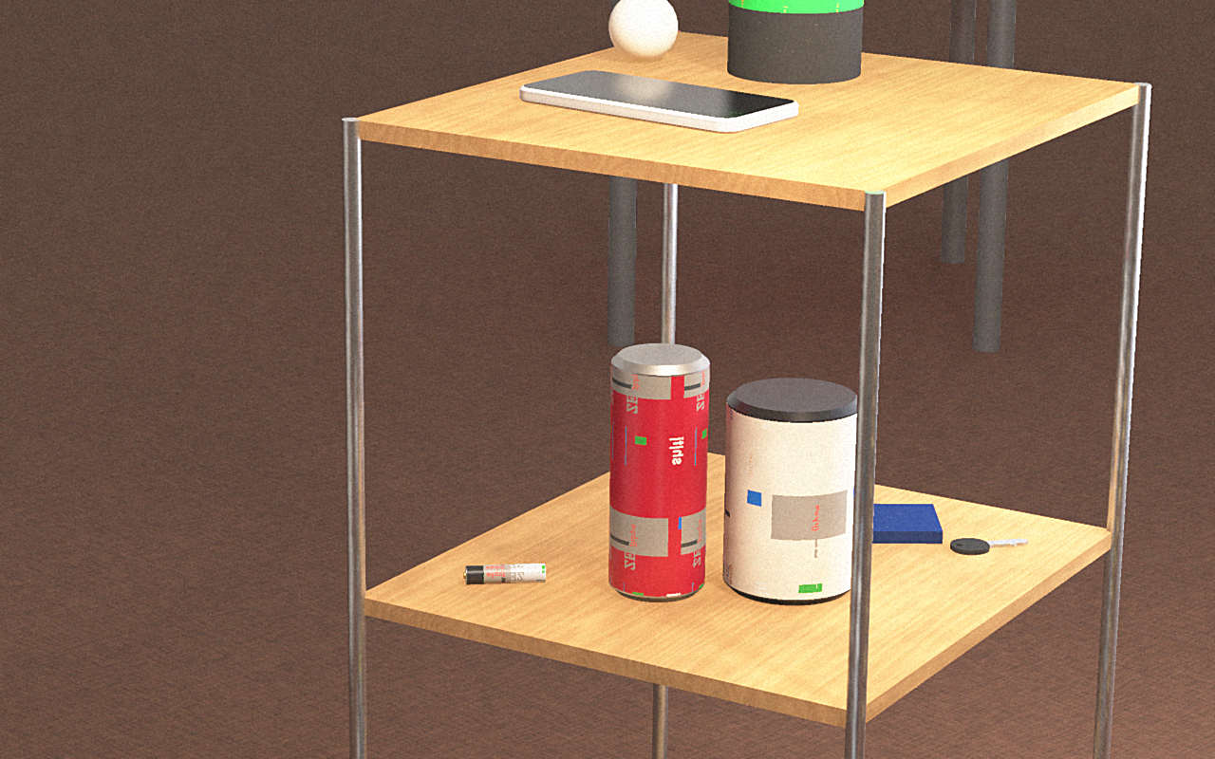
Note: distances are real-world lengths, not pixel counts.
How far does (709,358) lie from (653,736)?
3.896 ft

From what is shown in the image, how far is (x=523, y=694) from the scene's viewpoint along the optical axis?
228.8 centimetres

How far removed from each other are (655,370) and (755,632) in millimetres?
149

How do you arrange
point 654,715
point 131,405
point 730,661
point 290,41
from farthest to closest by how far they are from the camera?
point 290,41
point 131,405
point 654,715
point 730,661

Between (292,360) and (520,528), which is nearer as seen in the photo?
(520,528)

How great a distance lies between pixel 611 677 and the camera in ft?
7.615

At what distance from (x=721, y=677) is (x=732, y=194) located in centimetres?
236.0

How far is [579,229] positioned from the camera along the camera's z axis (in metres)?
3.718

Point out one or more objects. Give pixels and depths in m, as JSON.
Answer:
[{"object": "key", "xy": [981, 545], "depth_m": 1.776}, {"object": "tile", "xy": [906, 524], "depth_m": 1.796}]

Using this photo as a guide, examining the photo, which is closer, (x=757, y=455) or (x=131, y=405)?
(x=757, y=455)

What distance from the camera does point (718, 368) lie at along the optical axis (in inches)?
123.54

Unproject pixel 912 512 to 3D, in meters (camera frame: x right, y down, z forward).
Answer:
(0.179, 0.078, 1.816)

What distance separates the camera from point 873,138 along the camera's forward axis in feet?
5.202

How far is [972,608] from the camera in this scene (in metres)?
1.684

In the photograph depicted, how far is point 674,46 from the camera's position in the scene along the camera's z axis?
183.8 centimetres

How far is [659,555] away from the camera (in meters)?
1.675

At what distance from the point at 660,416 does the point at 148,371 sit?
1.530 m

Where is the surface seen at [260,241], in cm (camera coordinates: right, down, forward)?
(-40.7, -16.2, 363.9)
